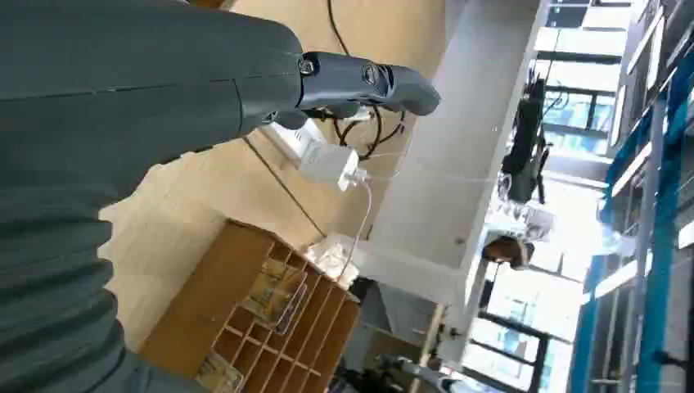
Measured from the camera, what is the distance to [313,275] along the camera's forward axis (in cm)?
39.9

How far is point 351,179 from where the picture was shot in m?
0.448
